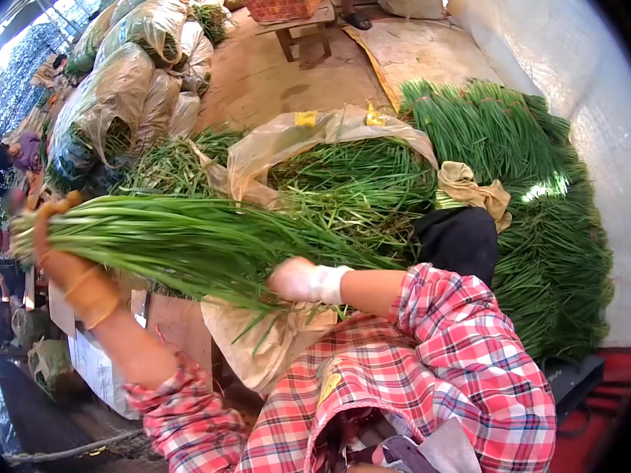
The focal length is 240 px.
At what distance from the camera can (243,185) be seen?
0.630 m

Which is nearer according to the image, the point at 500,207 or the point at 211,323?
the point at 211,323

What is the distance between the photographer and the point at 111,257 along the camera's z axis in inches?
6.94

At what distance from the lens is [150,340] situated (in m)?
0.205

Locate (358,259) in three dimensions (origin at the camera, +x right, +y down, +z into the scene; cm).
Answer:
(10.7, 5.7, 59.4)

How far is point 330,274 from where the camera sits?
0.355 metres

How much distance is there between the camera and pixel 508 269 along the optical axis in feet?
1.828

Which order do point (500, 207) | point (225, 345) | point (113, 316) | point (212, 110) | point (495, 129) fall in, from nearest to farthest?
1. point (113, 316)
2. point (225, 345)
3. point (500, 207)
4. point (495, 129)
5. point (212, 110)

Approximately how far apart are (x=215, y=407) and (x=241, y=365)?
0.649 feet

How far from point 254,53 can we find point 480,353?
5.409 feet

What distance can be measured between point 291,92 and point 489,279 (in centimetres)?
111.6

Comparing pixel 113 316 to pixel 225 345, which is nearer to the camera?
pixel 113 316

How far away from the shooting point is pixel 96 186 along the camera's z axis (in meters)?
0.779

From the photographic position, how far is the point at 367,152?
72.7 cm

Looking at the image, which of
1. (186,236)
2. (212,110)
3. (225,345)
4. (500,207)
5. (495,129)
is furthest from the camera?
(212,110)

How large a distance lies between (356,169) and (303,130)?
0.693ft

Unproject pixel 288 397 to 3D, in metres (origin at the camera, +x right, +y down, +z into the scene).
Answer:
(-0.030, 0.199, 0.251)

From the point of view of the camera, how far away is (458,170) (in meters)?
0.604

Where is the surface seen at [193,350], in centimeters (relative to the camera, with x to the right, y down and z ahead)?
(-33.2, 31.9, 55.6)

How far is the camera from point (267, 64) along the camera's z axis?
1.101 meters

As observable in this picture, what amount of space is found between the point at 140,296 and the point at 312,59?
4.411ft

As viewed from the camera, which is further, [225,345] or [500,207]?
[500,207]

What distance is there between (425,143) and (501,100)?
1.674ft
